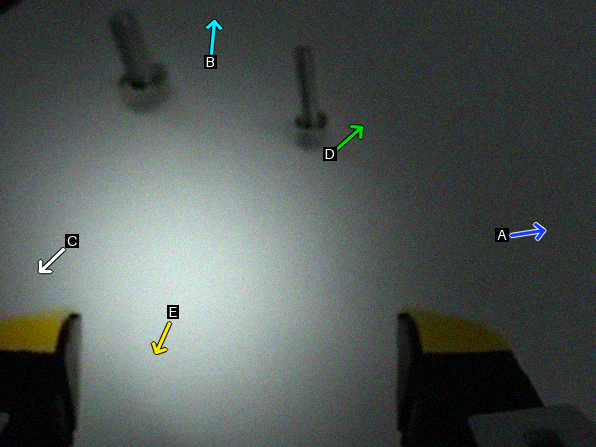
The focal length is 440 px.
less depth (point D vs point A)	point A
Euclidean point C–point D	203 millimetres
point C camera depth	210 millimetres
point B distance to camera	356 millimetres
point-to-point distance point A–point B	314 millimetres
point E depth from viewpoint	184 millimetres
